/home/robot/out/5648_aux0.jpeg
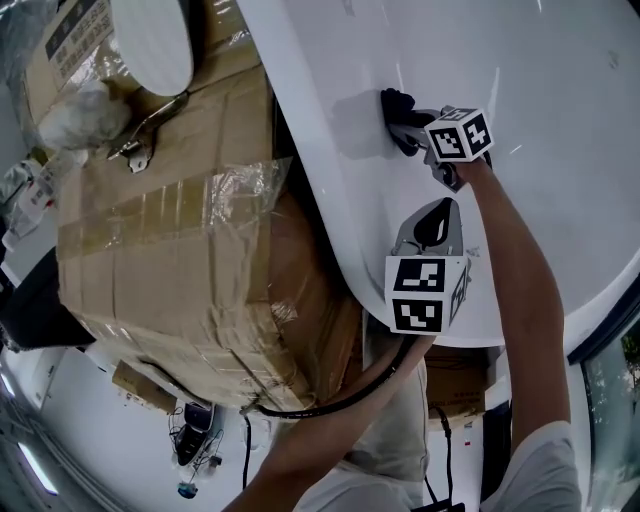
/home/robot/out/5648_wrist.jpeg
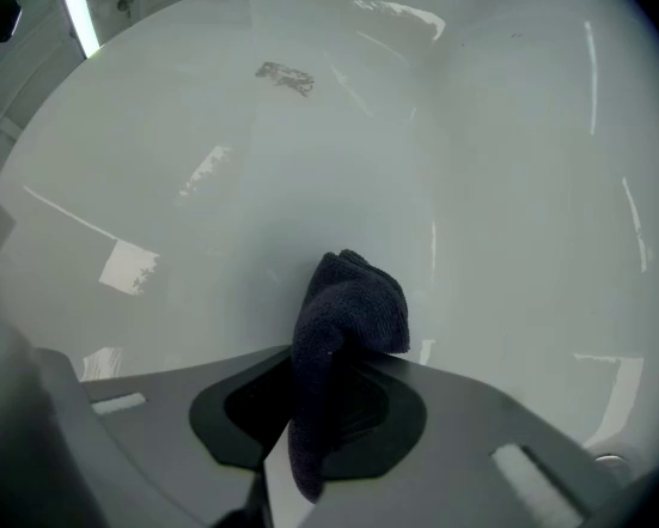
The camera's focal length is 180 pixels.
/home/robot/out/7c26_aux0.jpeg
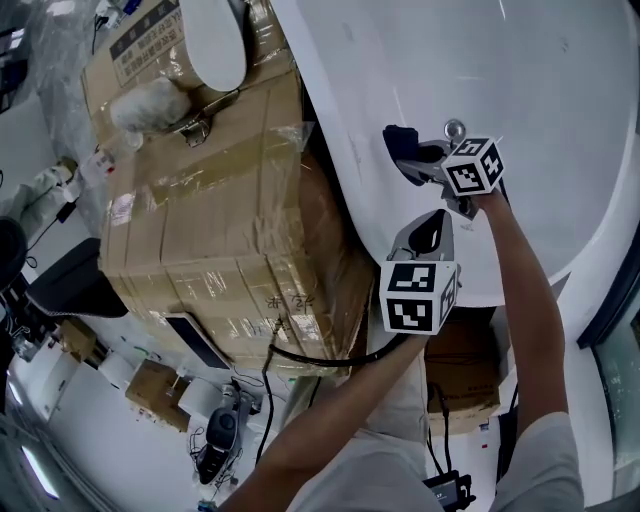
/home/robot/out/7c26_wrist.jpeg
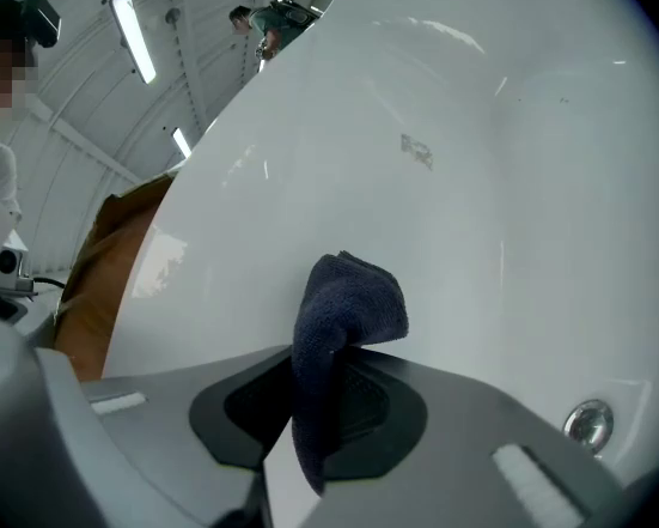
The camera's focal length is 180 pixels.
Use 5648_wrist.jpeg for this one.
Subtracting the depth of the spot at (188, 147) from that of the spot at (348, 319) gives -2.5 cm.
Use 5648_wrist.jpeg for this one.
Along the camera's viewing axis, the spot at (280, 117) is 12.9 cm out.
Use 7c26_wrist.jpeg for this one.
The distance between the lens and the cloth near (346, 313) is 8.3 cm.
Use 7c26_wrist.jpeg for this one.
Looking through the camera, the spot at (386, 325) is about 8.6 cm away.
